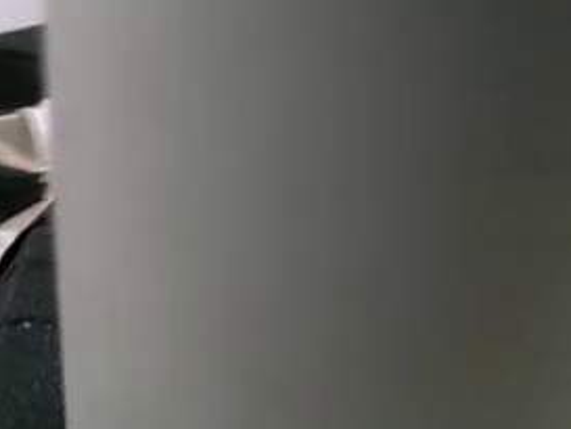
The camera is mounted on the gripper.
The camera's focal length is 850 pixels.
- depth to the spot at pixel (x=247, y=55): 4.4 centimeters.
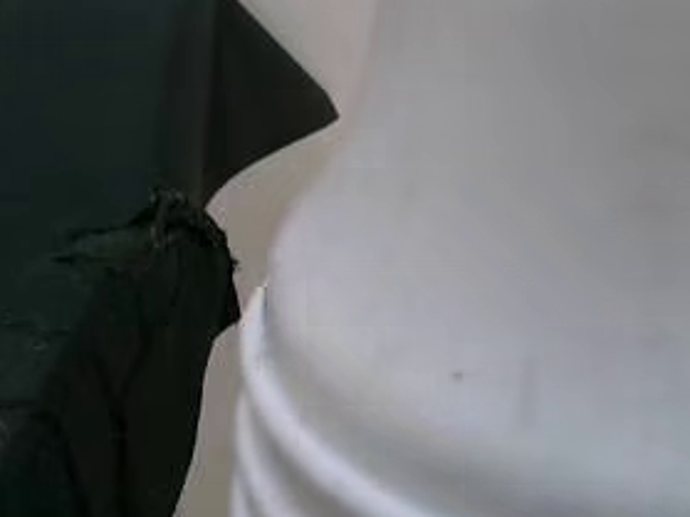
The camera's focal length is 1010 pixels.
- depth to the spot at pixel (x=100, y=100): 36.6 centimeters.
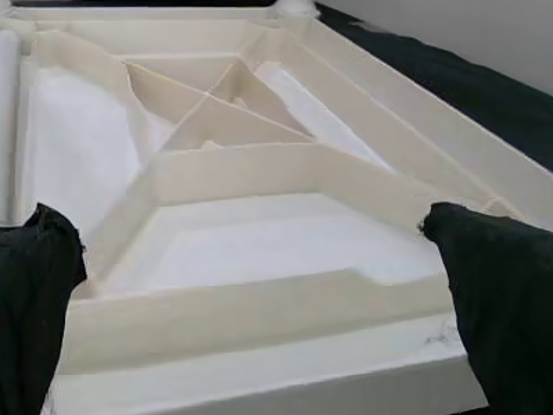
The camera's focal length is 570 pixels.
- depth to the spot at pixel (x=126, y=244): 24.1 centimeters.
